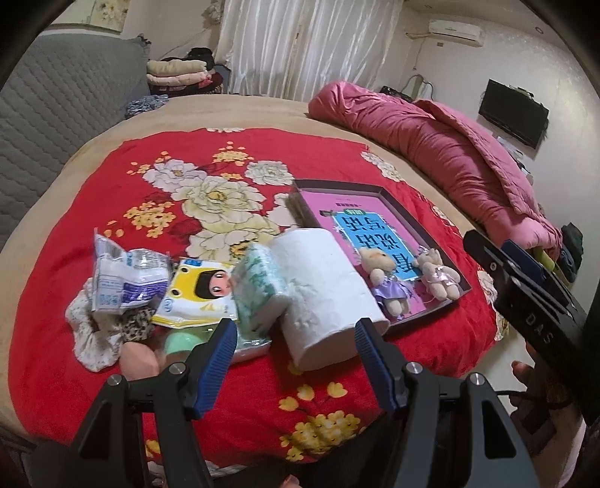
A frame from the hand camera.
[request] what's the real distance the green-patterned tissue pack @ (x=258, y=289) to the yellow cartoon-face packet @ (x=198, y=292)
In meters, please. Digits only.
[reply] 0.067
[request] Given the point at (x=380, y=115) and the white toilet paper roll @ (x=322, y=289), return the one closer to the camera.
[reply] white toilet paper roll @ (x=322, y=289)
[request] How do the red flowered blanket @ (x=113, y=195) and the point at (x=177, y=89) compare, which is closer to the camera?
[reply] red flowered blanket @ (x=113, y=195)
[request] Find the depth of the yellow cartoon-face packet @ (x=198, y=292). In meters, please. Digits only.
[reply] 0.206
[request] Which is further into the scene, the green-patterned tissue pack @ (x=258, y=289) or the point at (x=380, y=297)?
[reply] point at (x=380, y=297)
[request] The white toilet paper roll @ (x=322, y=289) is how far from the red flowered blanket @ (x=113, y=195), in meters? Digits only.
[reply] 0.424
[request] If I'm looking through this camera, how far away is the point at (x=158, y=311), in meters? Digits only.
[reply] 0.171
[request] Depth check: which is nearer the camera, the point at (x=278, y=252) or the point at (x=385, y=79)?
[reply] point at (x=278, y=252)
